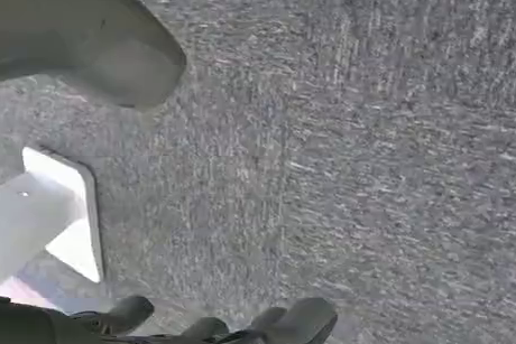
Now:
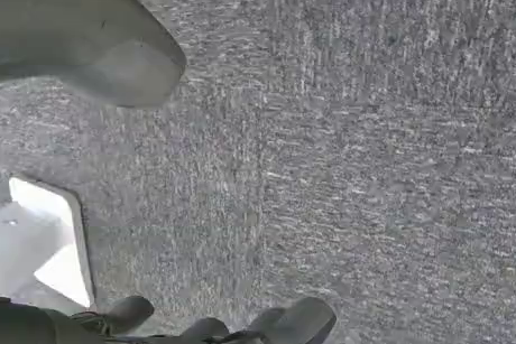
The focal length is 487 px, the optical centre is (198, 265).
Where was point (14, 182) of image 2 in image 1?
[27, 151]
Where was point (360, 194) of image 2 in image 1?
[387, 192]
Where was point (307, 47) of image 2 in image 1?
[344, 36]
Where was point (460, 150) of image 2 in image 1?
[497, 156]
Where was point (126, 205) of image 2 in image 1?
[141, 184]
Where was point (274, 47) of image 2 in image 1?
[308, 33]
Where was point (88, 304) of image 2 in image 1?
[97, 279]
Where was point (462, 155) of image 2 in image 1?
[499, 161]
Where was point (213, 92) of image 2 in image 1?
[240, 75]
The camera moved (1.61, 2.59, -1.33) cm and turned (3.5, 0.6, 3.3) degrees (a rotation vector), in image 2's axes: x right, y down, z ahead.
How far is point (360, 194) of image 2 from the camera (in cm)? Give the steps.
Match in image 1: (387, 192)
Lens distortion: small
Corrected for the turn = (387, 192) rotated by (-3.5, -0.6, -3.3) degrees = (376, 212)
Shift in y = 212 - 194 = 18 px
Pixels from centre = 212 - 265 = -53 px
Depth = (focal length × move down - pixels from centre × move ahead) / shift = (487 × 2.59 - (-53) × (-1.33)) / 18 = (1261.33 - 70.49) / 18 = 1190.84 / 18 = 66.2 cm
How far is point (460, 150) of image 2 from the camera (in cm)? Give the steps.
Match in image 1: (497, 156)
Lens distortion: small
Corrected for the turn = (497, 156) rotated by (-3.5, -0.6, -3.3) degrees = (481, 171)
Shift in x = 481 - 460 = 21 px
Pixels from centre = 481 - 198 = 283 px
Depth = (focal length × move right - pixels from centre × move ahead) / shift = (487 × 1.61 - 283 × (-1.33)) / 21 = (784.07 - (-376.39)) / 21 = 1160.46 / 21 = 55.3 cm
